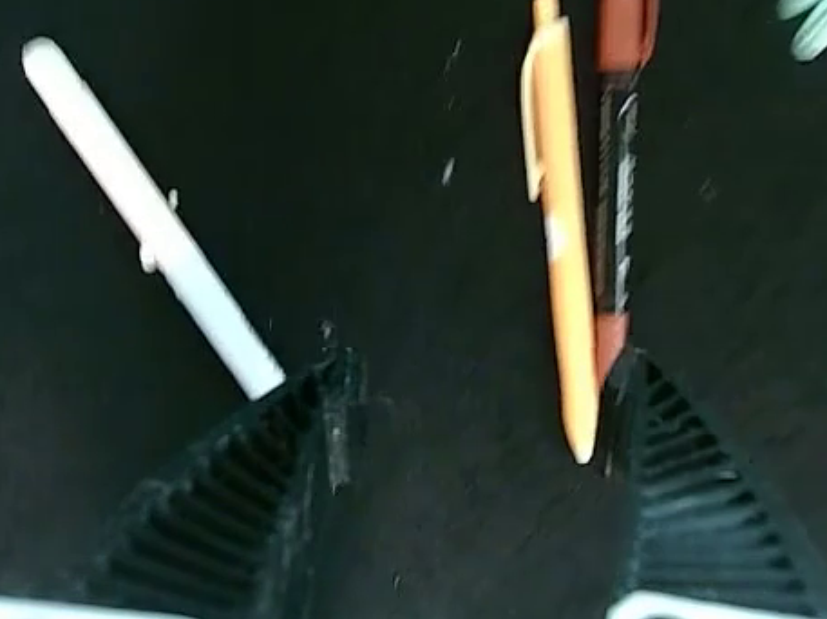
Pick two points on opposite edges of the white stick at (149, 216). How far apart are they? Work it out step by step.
Physical size ≈ 1.4 cm
Edges: (131, 229), (167, 204)
Size in the image = √((167 - 131)² + (229 - 204)²) = 44 px
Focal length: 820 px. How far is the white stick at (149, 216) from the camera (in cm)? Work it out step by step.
Distance from the camera = focal length × physical size / size in the image = 820 × 1.4 / 44 = 26.1 cm
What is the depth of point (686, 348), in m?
0.279
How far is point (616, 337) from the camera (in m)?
0.274
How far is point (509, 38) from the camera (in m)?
0.260
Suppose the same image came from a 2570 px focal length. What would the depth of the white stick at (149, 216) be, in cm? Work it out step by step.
Distance from the camera = focal length × physical size / size in the image = 2570 × 1.4 / 44 = 81.8 cm
